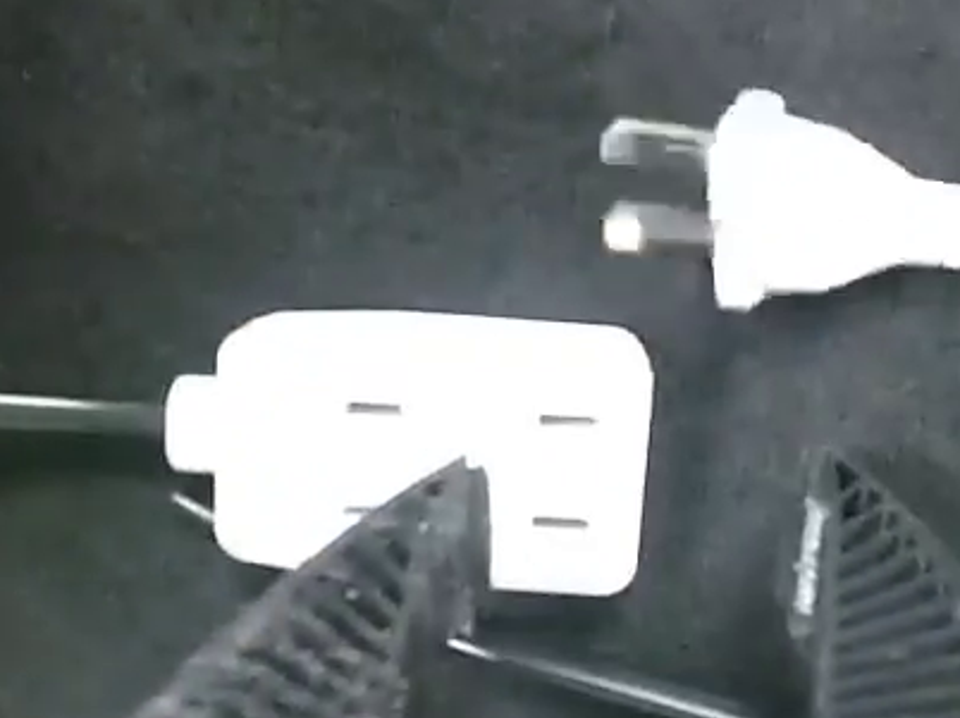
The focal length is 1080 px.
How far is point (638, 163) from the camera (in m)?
0.139
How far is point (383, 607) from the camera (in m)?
0.104
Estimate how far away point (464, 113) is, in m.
0.138
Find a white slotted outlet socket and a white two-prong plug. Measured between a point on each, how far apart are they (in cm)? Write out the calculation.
White slotted outlet socket: at (407, 382), depth ~ 13.6 cm
White two-prong plug: at (841, 215), depth ~ 13.0 cm
Difference in the image plane ~ 5.7 cm
Depth difference = 13.6 - 13.0 = 0.6 cm
Total distance = sqrt(difference in the image plane**2 + depth difference**2) = sqrt(5.7**2 + 0.6**2) = 5.7 cm
